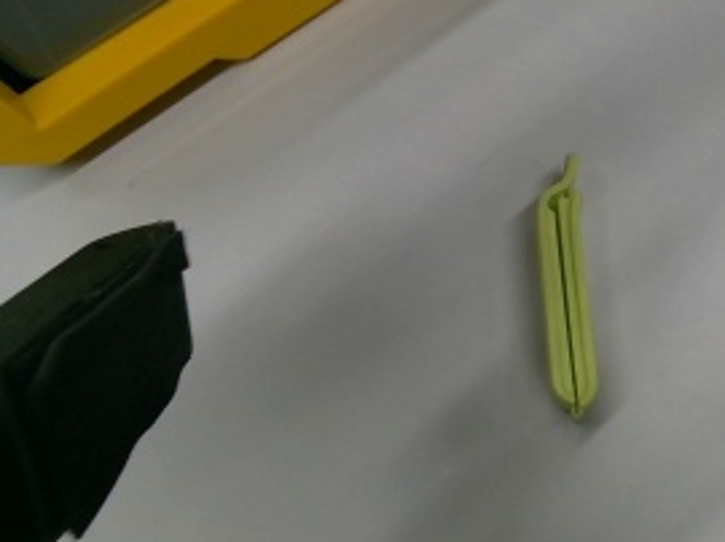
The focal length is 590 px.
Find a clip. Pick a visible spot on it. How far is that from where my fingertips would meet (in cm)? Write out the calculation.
Where the fingertips would meet: pixel (476, 280), depth ≈ 11.4 cm
Clip: pixel (567, 299), depth ≈ 14.5 cm
Forward = object depth - fingertip depth = 14.5 - 11.4 = 3.1 cm
Right of the fingertips ≈ 2.5 cm
Down from the fingertips ≈ 0.7 cm
Total distance = √(forward² + right² + down²) = √(3.1² + 2.5² + 0.7²) = 4.0 cm
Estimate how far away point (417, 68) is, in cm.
18.8
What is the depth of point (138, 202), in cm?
17.9
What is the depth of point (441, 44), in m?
0.190
